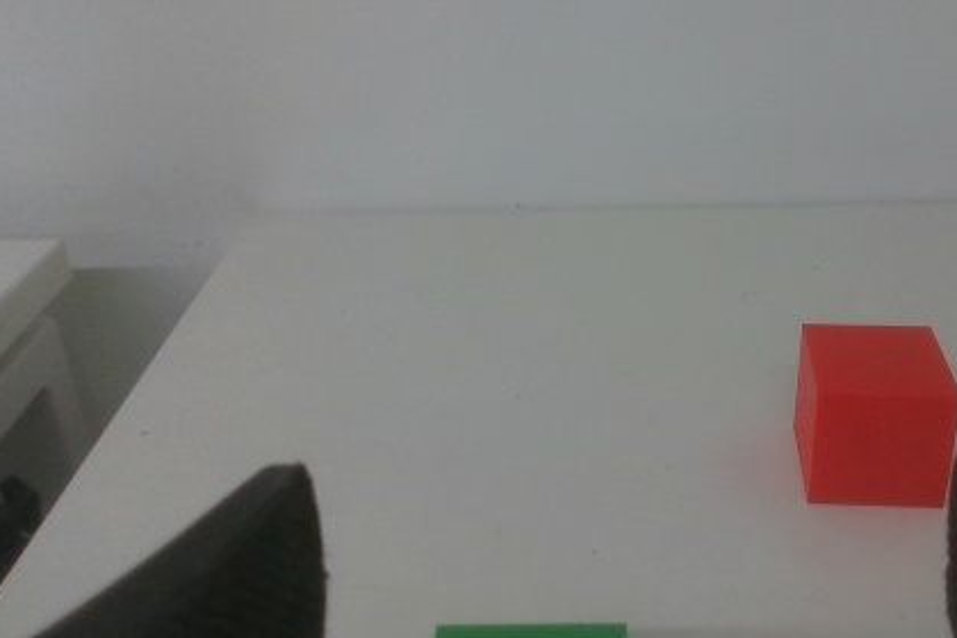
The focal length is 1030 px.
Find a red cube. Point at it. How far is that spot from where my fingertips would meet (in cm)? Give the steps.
Where the fingertips would meet: pixel (654, 517), depth: about 11.9 cm
Red cube: pixel (876, 413), depth: about 37.3 cm
Forward = object depth - fingertip depth = 37.3 - 11.9 = 25.4 cm
Right of the fingertips: about 8.8 cm
Down from the fingertips: about 2.3 cm
Distance = sqrt(forward^2 + right^2 + down^2) = sqrt(25.4^2 + 8.8^2 + 2.3^2) = 27.0 cm
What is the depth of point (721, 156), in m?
0.640
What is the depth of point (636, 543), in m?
0.384
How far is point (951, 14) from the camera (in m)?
0.605
